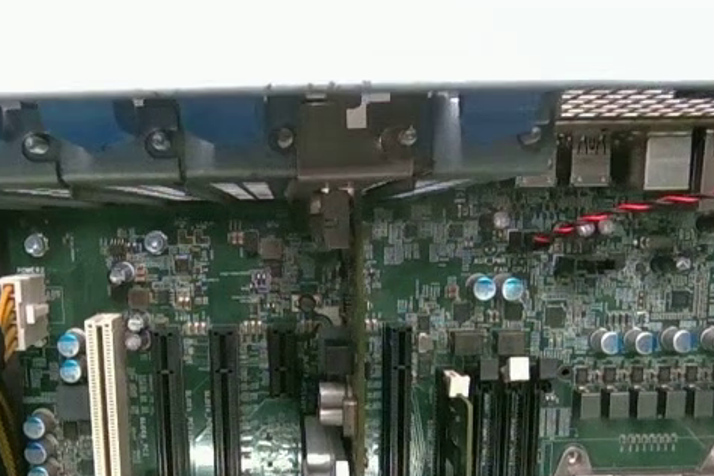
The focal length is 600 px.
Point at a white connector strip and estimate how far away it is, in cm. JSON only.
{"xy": [30, 285], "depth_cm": 19.7}
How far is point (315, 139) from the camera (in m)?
0.099
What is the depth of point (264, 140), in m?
0.098
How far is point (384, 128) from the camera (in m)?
0.098
